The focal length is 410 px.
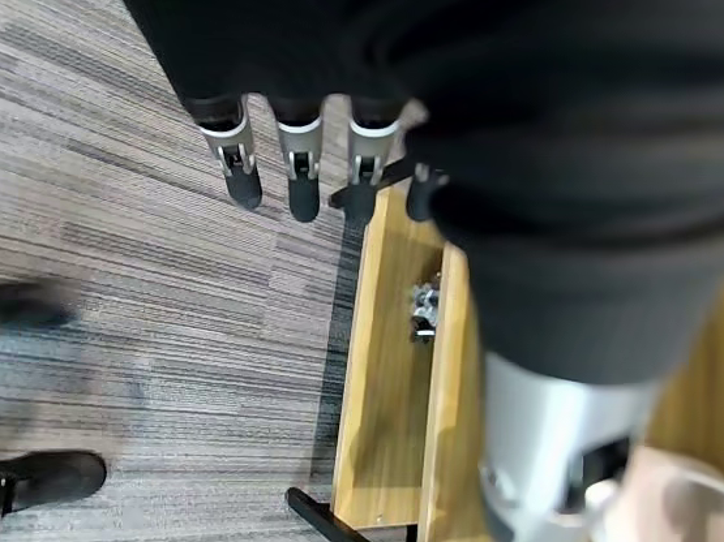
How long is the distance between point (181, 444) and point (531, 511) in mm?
591

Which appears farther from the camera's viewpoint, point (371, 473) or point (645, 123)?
point (371, 473)

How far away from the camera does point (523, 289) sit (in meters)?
0.05

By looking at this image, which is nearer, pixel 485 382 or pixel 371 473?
pixel 485 382

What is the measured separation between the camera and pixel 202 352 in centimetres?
58.0

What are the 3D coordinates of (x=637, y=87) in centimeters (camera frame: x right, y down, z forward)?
(2.2, -1.5, 3.3)

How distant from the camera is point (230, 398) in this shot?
0.59 m

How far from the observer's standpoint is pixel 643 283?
0.04m

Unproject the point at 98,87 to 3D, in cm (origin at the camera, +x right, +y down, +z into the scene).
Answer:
(-34.5, -24.0, 54.2)

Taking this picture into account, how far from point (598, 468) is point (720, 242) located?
0.04 metres

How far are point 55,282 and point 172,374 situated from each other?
7.18 inches

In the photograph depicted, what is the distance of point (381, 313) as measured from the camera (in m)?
0.64

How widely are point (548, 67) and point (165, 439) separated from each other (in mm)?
636

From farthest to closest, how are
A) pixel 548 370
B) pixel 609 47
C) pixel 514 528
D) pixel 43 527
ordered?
pixel 43 527 → pixel 514 528 → pixel 548 370 → pixel 609 47

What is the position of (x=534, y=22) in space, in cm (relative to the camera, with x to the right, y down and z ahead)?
(1.4, -2.0, 3.4)

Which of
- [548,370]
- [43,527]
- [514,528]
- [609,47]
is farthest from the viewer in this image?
[43,527]

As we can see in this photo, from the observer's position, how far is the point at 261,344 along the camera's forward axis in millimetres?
623

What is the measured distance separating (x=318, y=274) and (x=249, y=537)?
40.9 centimetres

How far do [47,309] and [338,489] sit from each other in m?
0.45

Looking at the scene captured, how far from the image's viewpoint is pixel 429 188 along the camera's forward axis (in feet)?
0.29

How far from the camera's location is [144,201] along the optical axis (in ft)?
1.82

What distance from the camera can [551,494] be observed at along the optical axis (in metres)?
0.07
